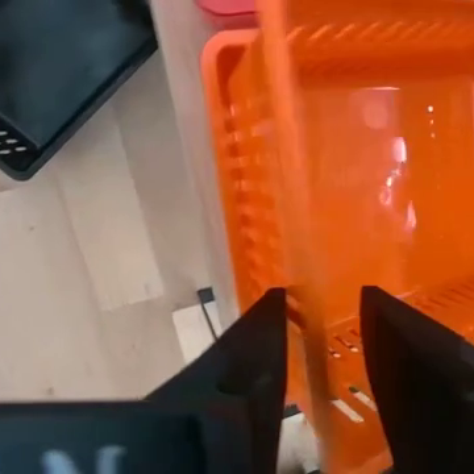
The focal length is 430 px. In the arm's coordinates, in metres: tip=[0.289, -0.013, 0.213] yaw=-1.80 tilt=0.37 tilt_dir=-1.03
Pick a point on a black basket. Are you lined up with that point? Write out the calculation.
Black basket: pixel (9, 66)
Where the gripper would land: (217, 231)
Gap right in the picture ≈ -0.136 m
Gap up in the picture ≈ 0.112 m
Picture right, in the arm's axes = (cos(yaw), sin(yaw)) = (cos(-1.80), sin(-1.80)) = (-0.227, -0.974)
Picture up, in the arm's axes = (-sin(yaw), cos(yaw)) = (0.974, -0.227)
Move = gap right · picture right + gap up · picture up = -0.136 · (-0.227, -0.974) + 0.112 · (0.974, -0.227) = (0.140, 0.107) m
Goal = tip + move = (0.289, -0.013) + (0.140, 0.107) = (0.429, 0.094) m
Distance to move = √(0.140² + 0.107²) = 0.176 m
Lined up (within 0.02 m)? 0.176 ≥ 0.02, so no
